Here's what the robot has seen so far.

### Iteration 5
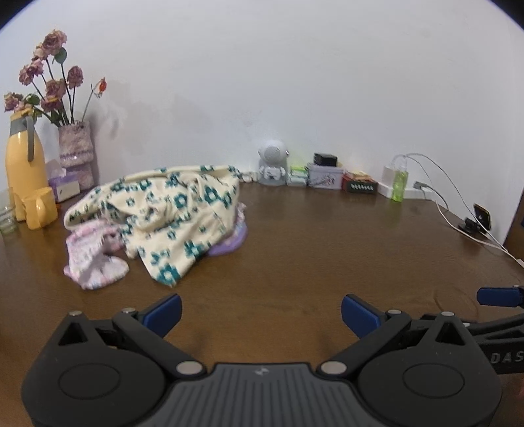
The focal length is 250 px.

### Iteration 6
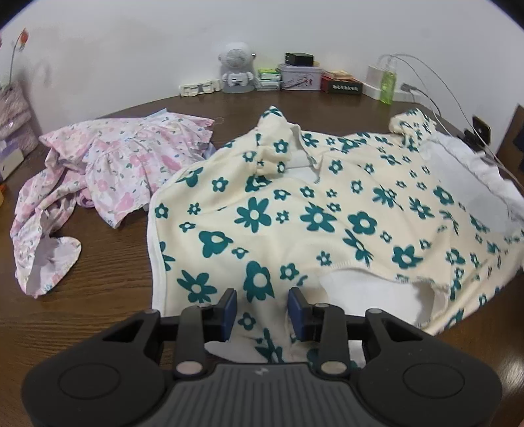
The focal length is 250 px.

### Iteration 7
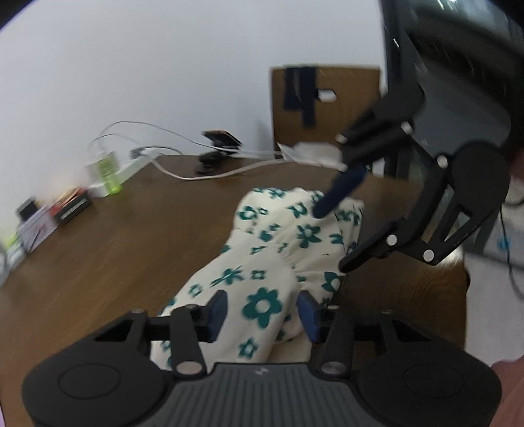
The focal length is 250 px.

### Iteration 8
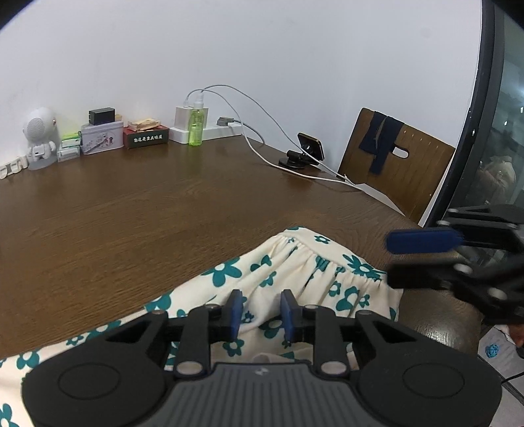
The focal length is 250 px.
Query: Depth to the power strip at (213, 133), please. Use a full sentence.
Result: In camera coordinates, the power strip at (213, 133) has a depth of 60.4 cm.
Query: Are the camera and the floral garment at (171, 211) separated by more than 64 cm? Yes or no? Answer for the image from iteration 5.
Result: No.
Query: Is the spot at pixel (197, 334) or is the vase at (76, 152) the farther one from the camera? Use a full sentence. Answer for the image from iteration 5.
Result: Comparing the vase at (76, 152) and the spot at pixel (197, 334), the more distant object is the vase at (76, 152).
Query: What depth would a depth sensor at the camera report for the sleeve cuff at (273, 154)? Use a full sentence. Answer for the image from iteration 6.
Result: Looking through the camera, the sleeve cuff at (273, 154) is about 22.7 cm away.
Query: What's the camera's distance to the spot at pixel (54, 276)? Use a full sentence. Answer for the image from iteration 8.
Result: The estimated depth of the spot at pixel (54, 276) from the camera is 16.5 cm.
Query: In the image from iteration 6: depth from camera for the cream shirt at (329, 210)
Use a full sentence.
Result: The cream shirt at (329, 210) appears at a camera distance of 21.2 cm.
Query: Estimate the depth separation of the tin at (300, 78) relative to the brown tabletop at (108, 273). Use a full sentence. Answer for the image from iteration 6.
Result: Relative to the brown tabletop at (108, 273), the tin at (300, 78) is further back by 35.0 cm.
